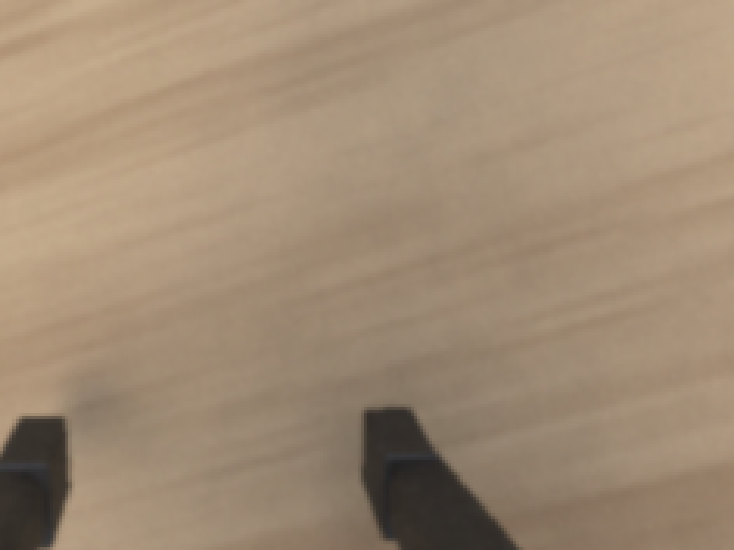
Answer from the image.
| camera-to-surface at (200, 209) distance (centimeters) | 14 |
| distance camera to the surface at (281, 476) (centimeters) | 14 |
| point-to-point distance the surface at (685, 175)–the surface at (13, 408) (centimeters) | 12 |
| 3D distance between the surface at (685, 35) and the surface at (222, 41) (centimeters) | 8 |
